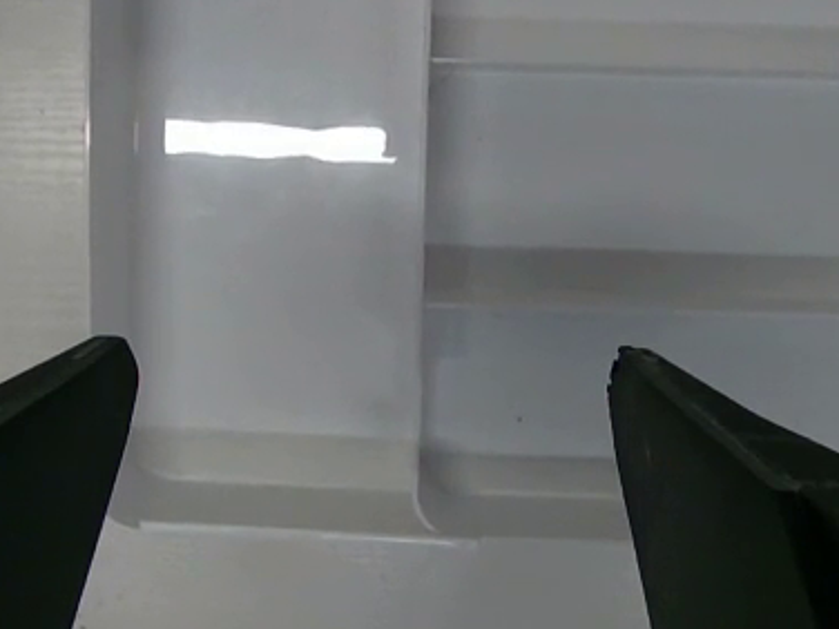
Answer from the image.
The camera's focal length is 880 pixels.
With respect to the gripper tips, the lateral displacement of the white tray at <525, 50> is 1.9 inches right.
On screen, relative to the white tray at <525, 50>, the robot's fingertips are lower.
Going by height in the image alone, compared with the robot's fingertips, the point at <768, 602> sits lower.
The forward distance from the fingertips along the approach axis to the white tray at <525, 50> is 6.9 inches.
